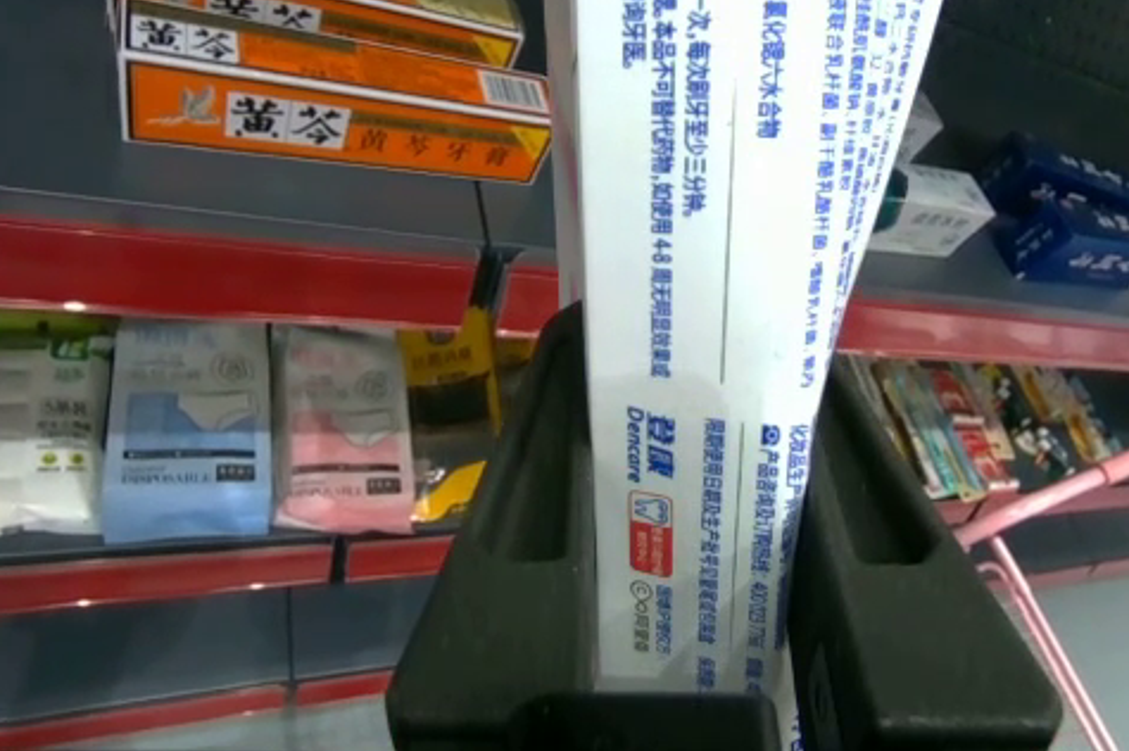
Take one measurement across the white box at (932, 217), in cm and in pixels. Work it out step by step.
Physical span ≈ 6.0 cm
Endpoints: (929, 256), (937, 170)
Span in pixels = √((937 − 929)² + (256 − 170)²) = 86 px
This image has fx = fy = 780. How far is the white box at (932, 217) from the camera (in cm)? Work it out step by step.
Depth = focal length × physical span / span in pixels = 780 × 6.0 / 86 = 54.4 cm
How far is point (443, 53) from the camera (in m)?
0.409
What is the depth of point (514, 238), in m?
0.392
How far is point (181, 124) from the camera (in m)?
0.329
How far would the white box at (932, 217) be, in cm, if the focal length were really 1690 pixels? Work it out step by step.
Depth = focal length × physical span / span in pixels = 1690 × 6.0 / 86 = 117.9 cm
